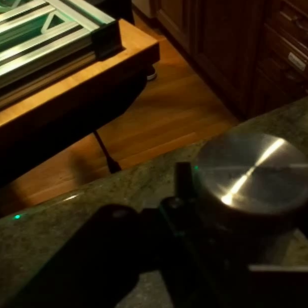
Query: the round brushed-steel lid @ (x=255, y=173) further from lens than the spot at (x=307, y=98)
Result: no
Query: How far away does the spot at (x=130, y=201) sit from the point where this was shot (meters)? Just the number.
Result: 0.296
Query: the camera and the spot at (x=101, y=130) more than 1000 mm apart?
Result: yes
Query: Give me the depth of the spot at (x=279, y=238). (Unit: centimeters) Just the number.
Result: 13.5
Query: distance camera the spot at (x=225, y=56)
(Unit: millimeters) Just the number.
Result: 1467
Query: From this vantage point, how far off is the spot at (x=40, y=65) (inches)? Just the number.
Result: 15.7
